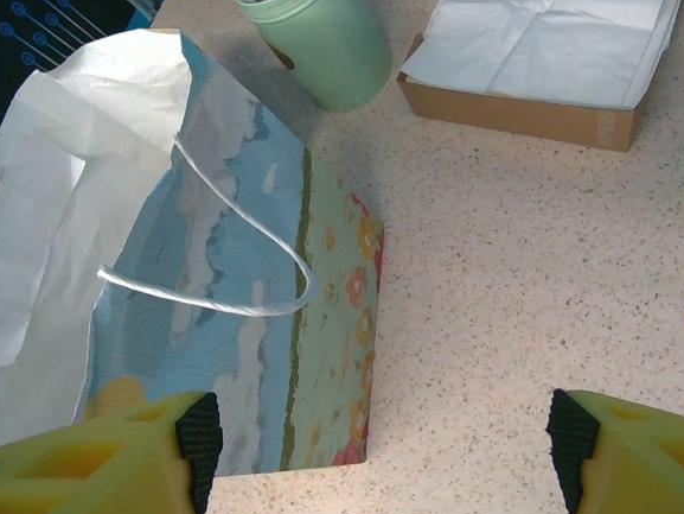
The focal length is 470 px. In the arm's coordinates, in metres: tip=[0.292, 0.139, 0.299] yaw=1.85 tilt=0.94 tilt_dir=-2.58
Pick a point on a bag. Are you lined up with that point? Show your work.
Bag: at (154, 211)
Where the gripper would land if it went straight down: (526, 442)
Gap right in the image ≈ -0.113 m
Gap up in the image ≈ 0.084 m
Image right, in the arm's axes = (cos(yaw), sin(yaw)) = (cos(1.85), sin(1.85)) = (-0.276, 0.961)
Image up, in the arm's axes = (-sin(yaw), cos(yaw)) = (-0.961, -0.276)
Move = gap right × image right + gap up × image up = -0.113 × (-0.276, 0.961) + 0.084 × (-0.961, -0.276) = (-0.050, -0.132) m
New position = tip + move = (0.292, 0.139) + (-0.050, -0.132) = (0.242, 0.007) m
Distance to move = √((-0.050)² + (-0.132)²) = 0.141 m
Lined up (within 0.02 m)? 0.141 ≥ 0.02, so no
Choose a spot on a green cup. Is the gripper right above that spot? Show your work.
Green cup: at (318, 25)
Where the gripper would land if it went straight down: (526, 442)
Gap right in the image ≈ -0.124 m
Gap up in the image ≈ 0.347 m
Image right, in the arm's axes = (cos(yaw), sin(yaw)) = (cos(1.85), sin(1.85)) = (-0.276, 0.961)
Image up, in the arm's axes = (-sin(yaw), cos(yaw)) = (-0.961, -0.276)
Move = gap right × image right + gap up × image up = -0.124 × (-0.276, 0.961) + 0.347 × (-0.961, -0.276) = (-0.299, -0.215) m
New position = tip + move = (0.292, 0.139) + (-0.299, -0.215) = (-0.007, -0.076) m
Distance to move = √((-0.299)² + (-0.215)²) = 0.368 m
Lined up (within 0.02 m)? 0.368 ≥ 0.02, so no
